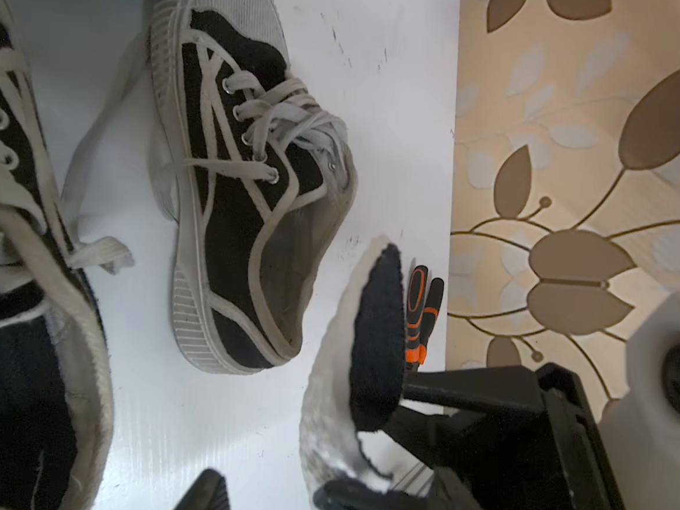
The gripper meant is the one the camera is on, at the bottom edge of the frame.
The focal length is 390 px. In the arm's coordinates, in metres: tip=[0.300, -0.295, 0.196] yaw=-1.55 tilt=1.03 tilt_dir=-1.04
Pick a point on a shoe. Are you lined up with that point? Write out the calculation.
Shoe: at (262, 173)
Where the gripper would land if it went straight down: (110, 400)
Gap right in the image ≈ 0.071 m
Gap up in the image ≈ 0.093 m
Image right, in the arm's axes = (cos(yaw), sin(yaw)) = (cos(-1.55), sin(-1.55)) = (0.021, -1.000)
Image up, in the arm's axes = (-sin(yaw), cos(yaw)) = (1.000, 0.021)
Move = gap right · image right + gap up · image up = 0.071 · (0.021, -1.000) + 0.093 · (1.000, 0.021) = (0.094, -0.069) m
Goal = tip + move = (0.300, -0.295) + (0.094, -0.069) = (0.394, -0.364) m
Length of the move = √(0.094² + (-0.069)²) = 0.117 m
Lined up (within 0.02 m)? 0.117 ≥ 0.02, so no
